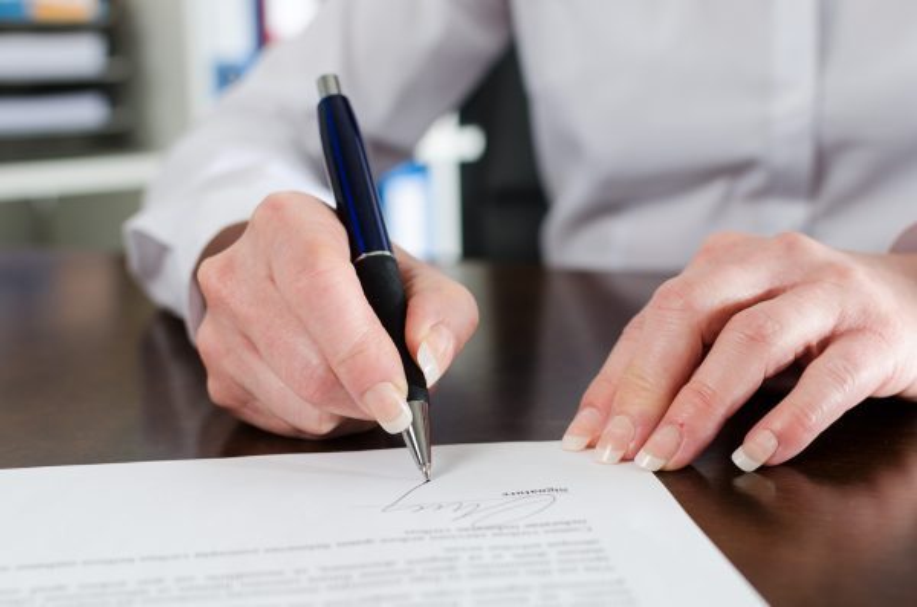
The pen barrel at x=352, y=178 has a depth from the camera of 51 centimetres.
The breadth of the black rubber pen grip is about 1 centimetre.
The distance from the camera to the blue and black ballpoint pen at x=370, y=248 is 49 centimetres.
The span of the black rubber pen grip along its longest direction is 5 centimetres.
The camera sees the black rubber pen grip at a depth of 47 centimetres.
